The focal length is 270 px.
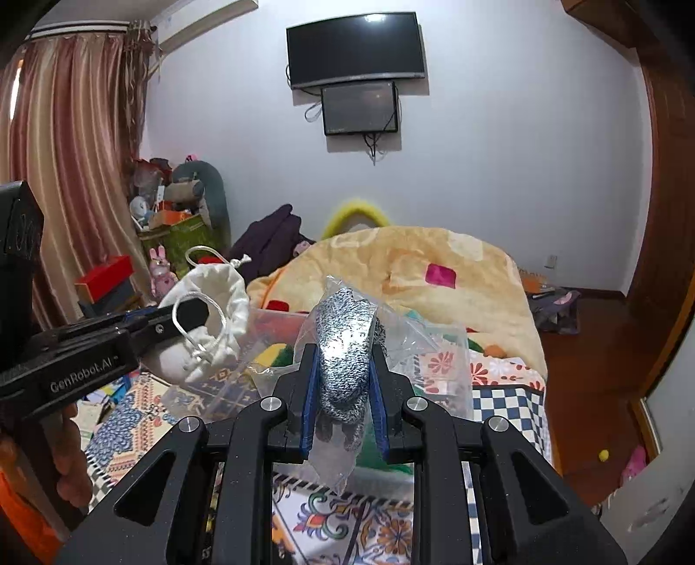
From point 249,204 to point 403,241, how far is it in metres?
1.277

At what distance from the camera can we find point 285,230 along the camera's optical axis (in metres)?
0.962

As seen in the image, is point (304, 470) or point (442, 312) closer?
point (304, 470)

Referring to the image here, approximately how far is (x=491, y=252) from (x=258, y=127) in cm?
147.8

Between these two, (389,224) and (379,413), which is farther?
(389,224)

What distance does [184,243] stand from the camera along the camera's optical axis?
1.434 m

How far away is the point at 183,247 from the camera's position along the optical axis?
4.690 feet

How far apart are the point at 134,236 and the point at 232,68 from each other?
129.2cm

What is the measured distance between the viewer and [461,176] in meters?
1.295

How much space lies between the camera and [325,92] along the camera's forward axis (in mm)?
1158

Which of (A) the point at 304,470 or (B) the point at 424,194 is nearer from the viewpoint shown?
(A) the point at 304,470

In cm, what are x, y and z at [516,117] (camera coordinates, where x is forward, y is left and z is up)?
(101.6, -97.7, 94.6)

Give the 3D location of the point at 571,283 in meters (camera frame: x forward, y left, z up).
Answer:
(1.377, -1.641, 0.036)

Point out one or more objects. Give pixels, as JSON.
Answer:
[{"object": "patterned bed cover", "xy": [382, 525]}]

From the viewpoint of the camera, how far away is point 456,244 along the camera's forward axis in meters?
0.743

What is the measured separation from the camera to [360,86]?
110.4 centimetres

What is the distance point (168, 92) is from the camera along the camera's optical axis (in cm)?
132.2

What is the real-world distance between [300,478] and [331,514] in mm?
46
